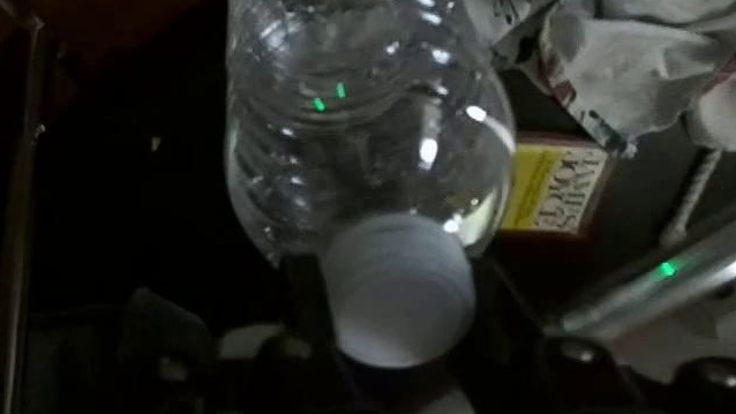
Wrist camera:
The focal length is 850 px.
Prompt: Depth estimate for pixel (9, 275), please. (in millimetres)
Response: Its depth is about 642 millimetres.

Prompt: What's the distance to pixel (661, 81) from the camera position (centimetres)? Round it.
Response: Roughly 76 centimetres.

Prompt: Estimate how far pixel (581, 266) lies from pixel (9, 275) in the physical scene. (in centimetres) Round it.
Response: approx 56 centimetres

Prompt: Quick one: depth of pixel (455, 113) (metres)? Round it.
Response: About 0.19 metres.

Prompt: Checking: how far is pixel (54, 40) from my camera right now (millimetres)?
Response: That's 1039 millimetres.

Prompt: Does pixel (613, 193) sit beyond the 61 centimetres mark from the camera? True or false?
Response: True.

